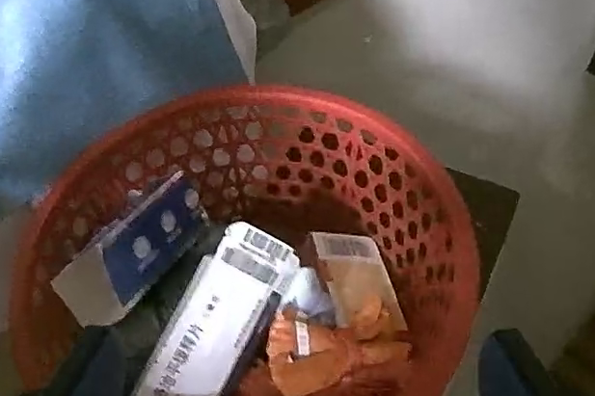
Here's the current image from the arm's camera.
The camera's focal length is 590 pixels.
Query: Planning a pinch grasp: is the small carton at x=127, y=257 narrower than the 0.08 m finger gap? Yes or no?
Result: Yes.
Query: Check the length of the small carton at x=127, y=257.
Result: About 0.099 m.
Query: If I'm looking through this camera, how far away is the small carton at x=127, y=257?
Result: About 0.299 m.
